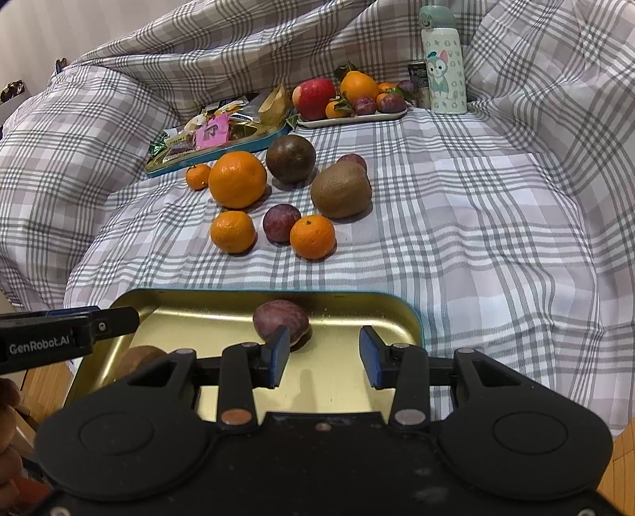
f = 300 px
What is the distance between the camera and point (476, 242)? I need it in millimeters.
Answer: 239 millimeters
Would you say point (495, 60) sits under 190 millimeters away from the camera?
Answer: no
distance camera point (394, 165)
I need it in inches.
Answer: 13 inches
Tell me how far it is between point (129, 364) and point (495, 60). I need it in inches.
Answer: 23 inches
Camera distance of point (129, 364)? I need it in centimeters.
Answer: 19 centimeters
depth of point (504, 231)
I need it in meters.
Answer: 0.24 meters
